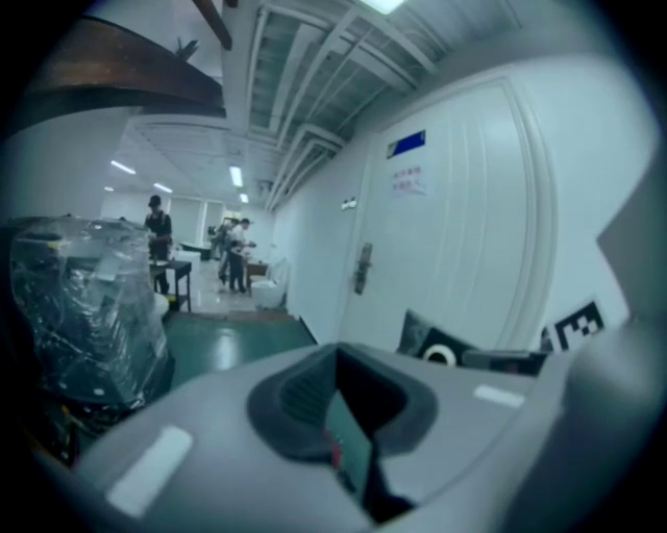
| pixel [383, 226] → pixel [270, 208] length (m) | 3.54 |
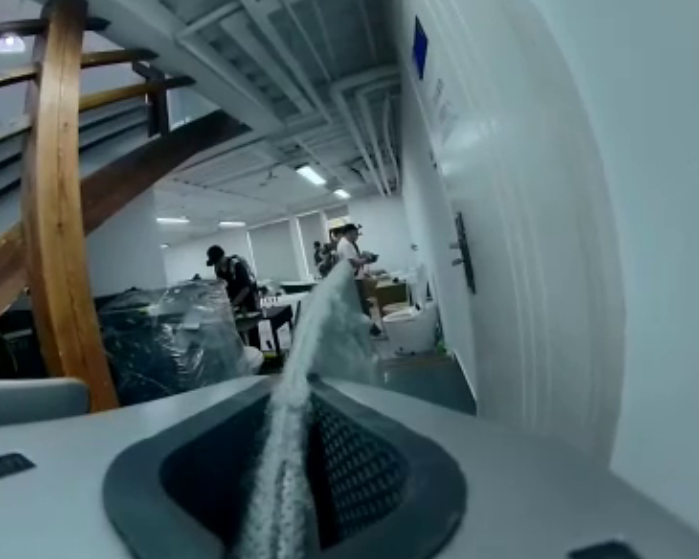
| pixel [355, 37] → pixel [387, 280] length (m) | 3.27 |
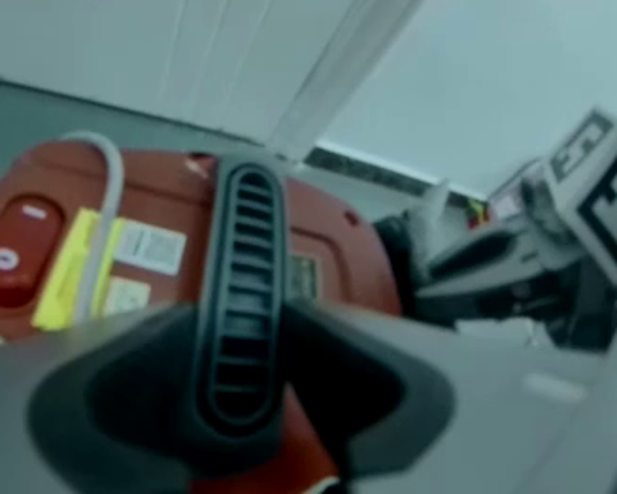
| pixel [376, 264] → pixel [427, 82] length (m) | 0.67 |
